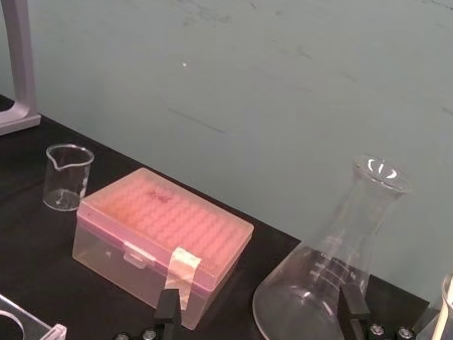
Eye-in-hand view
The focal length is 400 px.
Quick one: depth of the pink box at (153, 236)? 28.5 centimeters
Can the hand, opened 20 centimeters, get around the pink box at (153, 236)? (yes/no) yes
